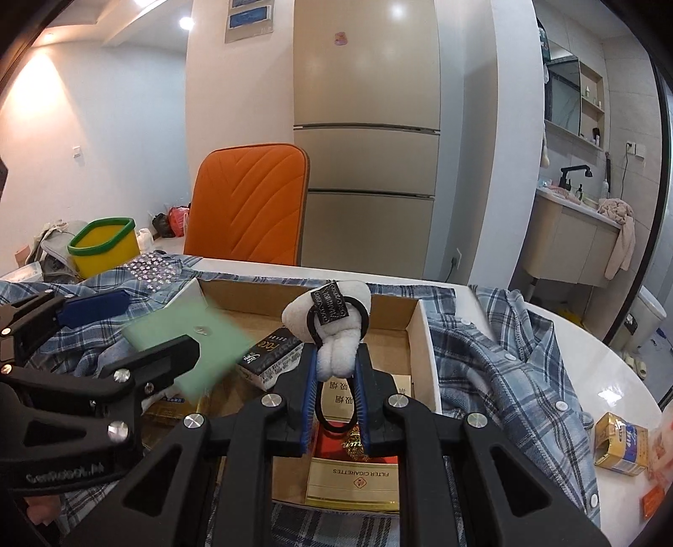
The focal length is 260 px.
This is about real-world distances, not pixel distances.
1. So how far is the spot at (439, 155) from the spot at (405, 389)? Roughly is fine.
142 cm
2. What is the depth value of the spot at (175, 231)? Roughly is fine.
239 cm
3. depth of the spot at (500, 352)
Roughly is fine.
20 cm
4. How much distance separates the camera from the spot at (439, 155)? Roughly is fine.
122 cm
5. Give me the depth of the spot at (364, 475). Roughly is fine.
11 cm
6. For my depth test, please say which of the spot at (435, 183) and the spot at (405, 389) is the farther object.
the spot at (435, 183)
